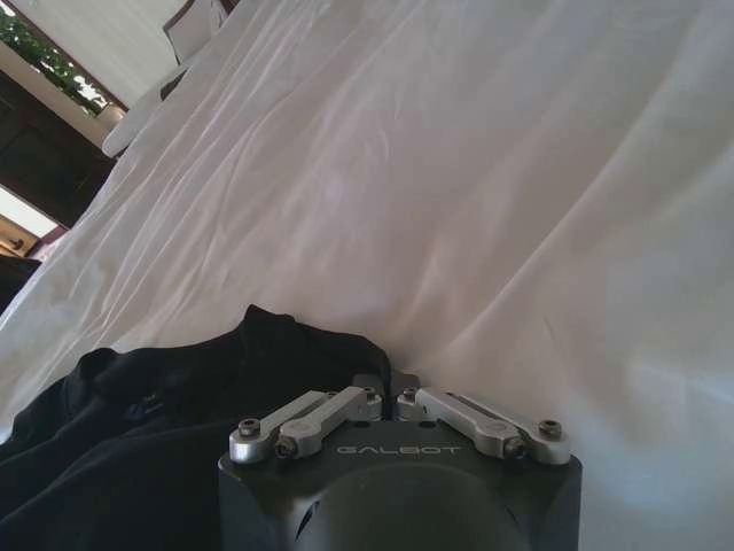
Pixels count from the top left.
> At what distance from the camera does the point at 539,282 appear?
1: 105 millimetres
2: 59 millimetres
3: 185 millimetres
3
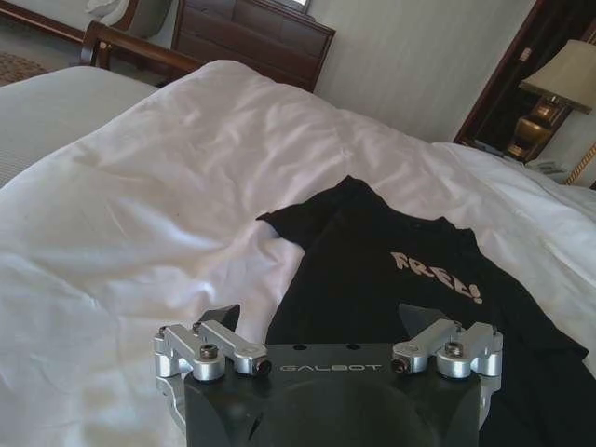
> At what distance from the camera does the point at 157,60 appear?
1: 1473 millimetres
2: 2338 millimetres
1
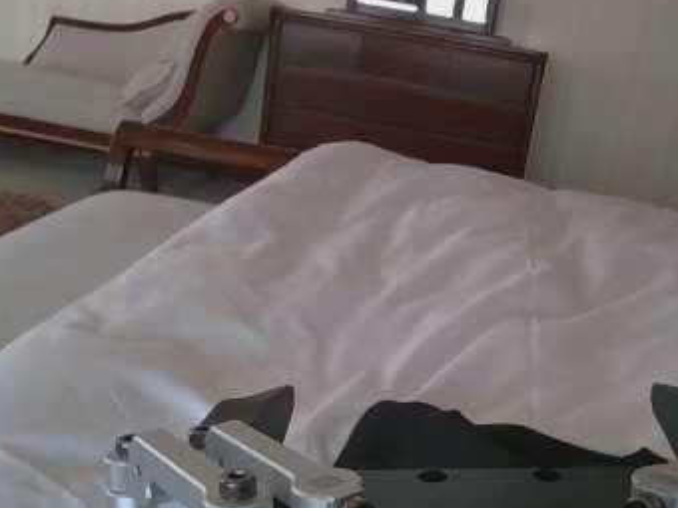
> At what distance from the camera does the point at 290,98 appear?
1: 3298 millimetres
2: 6155 millimetres
1
